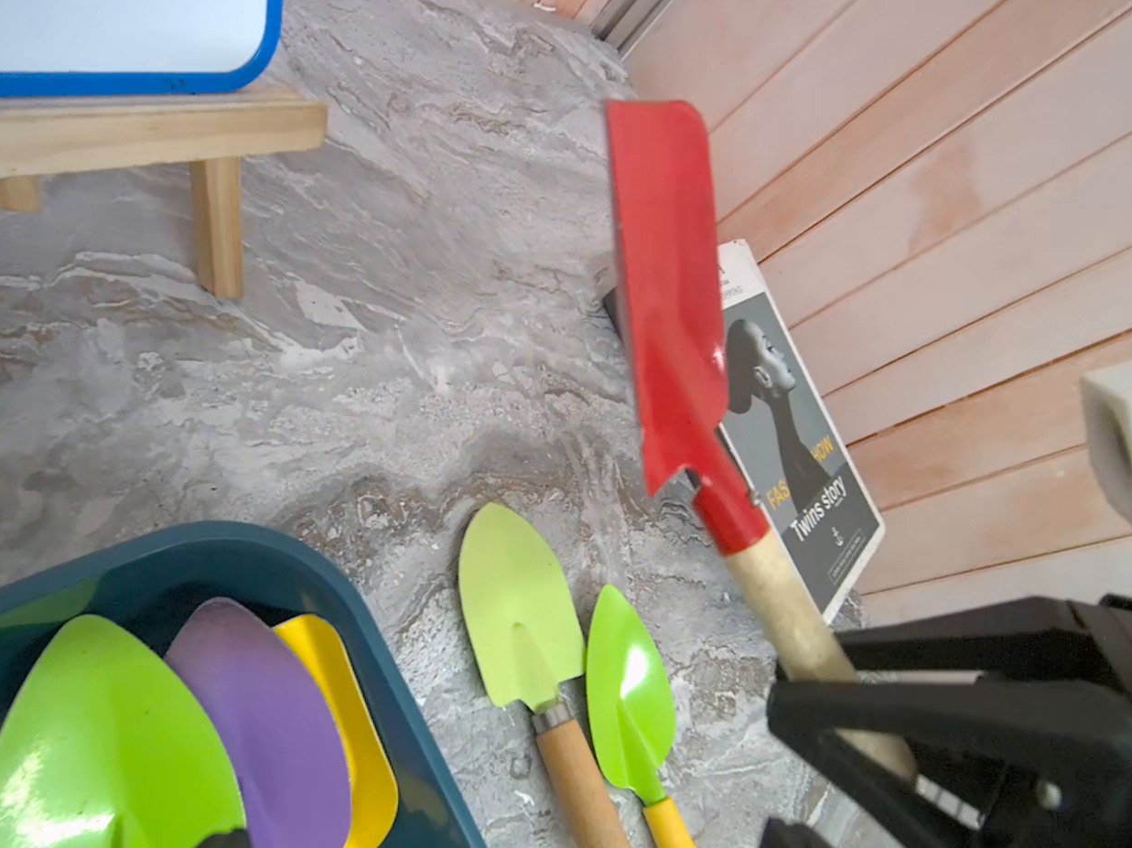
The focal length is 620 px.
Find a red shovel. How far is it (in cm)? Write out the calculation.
Pixel: (665, 212)
Endpoints: (619, 102), (765, 630)
Span in the image = sqrt((765 - 619)^2 + (630 - 102)^2) = 548 px
Physical span ≈ 14.3 cm
Depth = focal length * physical span / span in the image = 620 * 14.3 / 548 = 16.2 cm
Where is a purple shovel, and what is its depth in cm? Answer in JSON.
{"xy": [244, 674], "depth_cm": 21.0}
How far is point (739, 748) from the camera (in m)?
0.41
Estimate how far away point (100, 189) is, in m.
0.26
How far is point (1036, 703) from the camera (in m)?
0.15
